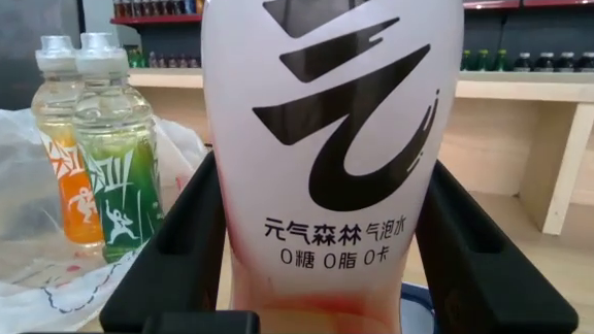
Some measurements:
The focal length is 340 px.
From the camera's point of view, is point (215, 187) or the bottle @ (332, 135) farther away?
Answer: point (215, 187)
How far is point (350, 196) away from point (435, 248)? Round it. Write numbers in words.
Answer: four centimetres
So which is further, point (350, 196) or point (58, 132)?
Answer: point (58, 132)
